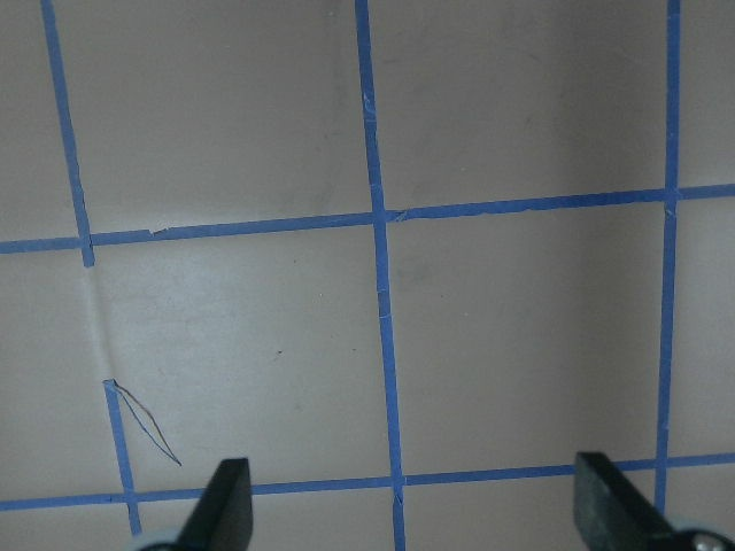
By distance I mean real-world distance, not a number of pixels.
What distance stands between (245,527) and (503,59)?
0.386 metres

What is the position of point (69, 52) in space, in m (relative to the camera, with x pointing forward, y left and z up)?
(0.417, 0.236, 0.175)

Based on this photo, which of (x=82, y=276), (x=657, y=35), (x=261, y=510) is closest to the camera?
(x=657, y=35)

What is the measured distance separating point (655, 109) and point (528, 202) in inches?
4.73

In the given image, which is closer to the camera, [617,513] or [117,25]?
[617,513]

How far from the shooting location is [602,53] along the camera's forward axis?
41.2 centimetres

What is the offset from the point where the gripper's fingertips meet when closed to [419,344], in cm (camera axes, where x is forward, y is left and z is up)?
(30.0, -3.1, -0.2)

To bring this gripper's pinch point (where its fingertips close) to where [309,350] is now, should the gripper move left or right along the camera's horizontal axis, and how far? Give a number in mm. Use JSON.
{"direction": "left", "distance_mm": 64}

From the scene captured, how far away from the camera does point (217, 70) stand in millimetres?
418

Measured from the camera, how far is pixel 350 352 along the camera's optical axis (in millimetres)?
462

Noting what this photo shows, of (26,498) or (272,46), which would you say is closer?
(272,46)

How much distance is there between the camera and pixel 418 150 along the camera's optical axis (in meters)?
0.428

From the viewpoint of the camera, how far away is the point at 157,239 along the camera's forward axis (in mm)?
444

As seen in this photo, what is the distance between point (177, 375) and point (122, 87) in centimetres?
24.2

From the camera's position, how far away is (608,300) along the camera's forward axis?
0.450 metres

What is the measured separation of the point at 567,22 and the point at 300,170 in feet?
0.774

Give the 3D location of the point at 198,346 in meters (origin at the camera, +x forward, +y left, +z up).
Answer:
(0.462, 0.149, -0.061)

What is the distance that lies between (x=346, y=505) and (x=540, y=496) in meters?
0.177

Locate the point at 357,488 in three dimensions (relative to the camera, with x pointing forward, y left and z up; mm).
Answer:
(487, 11, -194)

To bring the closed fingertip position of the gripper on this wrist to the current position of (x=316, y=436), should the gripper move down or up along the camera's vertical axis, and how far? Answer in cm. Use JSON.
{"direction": "down", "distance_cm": 8.6}

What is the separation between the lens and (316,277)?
1.474 feet

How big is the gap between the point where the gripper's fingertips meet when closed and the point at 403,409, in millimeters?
317

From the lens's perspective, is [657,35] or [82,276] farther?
[82,276]

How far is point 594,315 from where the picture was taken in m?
0.453

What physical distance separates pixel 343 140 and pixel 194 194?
130 millimetres

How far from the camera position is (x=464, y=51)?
1.356 feet

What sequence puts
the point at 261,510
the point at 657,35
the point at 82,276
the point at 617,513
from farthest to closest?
the point at 261,510
the point at 82,276
the point at 657,35
the point at 617,513
